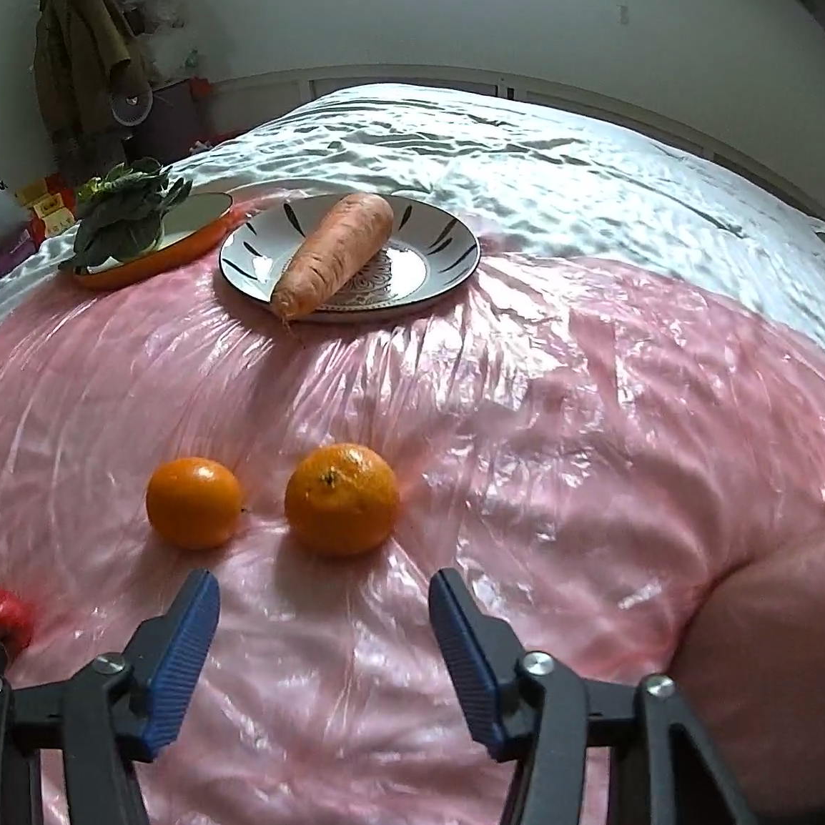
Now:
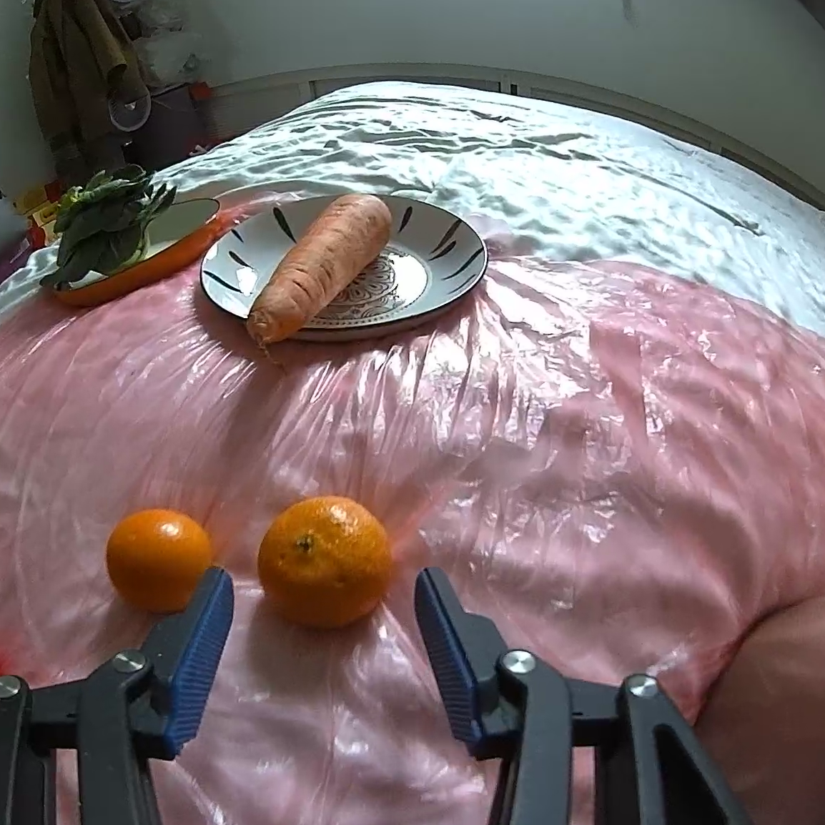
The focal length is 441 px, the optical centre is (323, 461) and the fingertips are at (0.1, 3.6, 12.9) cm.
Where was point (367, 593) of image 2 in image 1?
[380, 524]
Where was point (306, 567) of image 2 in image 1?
[330, 497]
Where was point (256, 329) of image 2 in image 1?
[279, 307]
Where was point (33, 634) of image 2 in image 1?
[67, 577]
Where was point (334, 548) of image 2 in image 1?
[354, 481]
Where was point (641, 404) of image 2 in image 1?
[614, 378]
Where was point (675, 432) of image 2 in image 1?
[644, 401]
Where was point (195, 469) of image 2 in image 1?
[223, 427]
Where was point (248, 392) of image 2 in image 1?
[268, 363]
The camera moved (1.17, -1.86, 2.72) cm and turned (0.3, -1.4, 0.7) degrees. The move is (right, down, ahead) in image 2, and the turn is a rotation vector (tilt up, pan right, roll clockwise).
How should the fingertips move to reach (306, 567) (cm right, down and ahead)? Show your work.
In image 1: (330, 497)
Lens distortion: small
With the camera's turn undone = (330, 497) rotated by (-0.3, 1.4, -0.7) degrees = (341, 499)
Disparity in y = 499 - 567 = -68 px
Pixels from centre = 499 - 461 = 38 px
Depth = (focal length * move down - pixels from centre * move ahead) / disparity = (441 * (-1.86) - 38 * 2.72) / (-68) = (-820.26 - 103.36) / (-68) = -923.62 / (-68) = 13.6 cm
Right of the camera = (x - centre x) * depth / focal length = (306 - 323) * 13.6 / 441 = -0.5 cm
Down from the camera = (y - centre y) * depth / focal length = (567 - 461) * 13.6 / 441 = 3.3 cm
From the fingertips = (right, down, depth) - fingertips = (-0.5, 3.3, 13.6) - (0.1, 3.6, 12.9) = (-0.6, -0.3, 0.7) cm
Between the fingers? maybe
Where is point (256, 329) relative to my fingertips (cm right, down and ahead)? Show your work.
In image 1: (279, 307)
Lens distortion: small
With the camera's turn undone = (279, 307) rotated by (-0.3, 1.4, -0.7) degrees = (288, 310)
Disparity in x = 288 - 256 = 32 px
Pixels from centre = 288 - 323 = -35 px
Depth = (focal length * move right - pixels from centre * move ahead) / disparity = (441 * 1.17 - (-35) * 2.72) / 32 = (515.97 - (-95.2)) / 32 = 611.17 / 32 = 19.1 cm
Right of the camera: about -3.0 cm
Down from the camera: about -6.0 cm
From the fingertips = (right, down, depth) - fingertips = (-3.0, -6.0, 19.1) - (0.1, 3.6, 12.9) = (-3.1, -9.6, 6.2) cm
Between the fingers? no
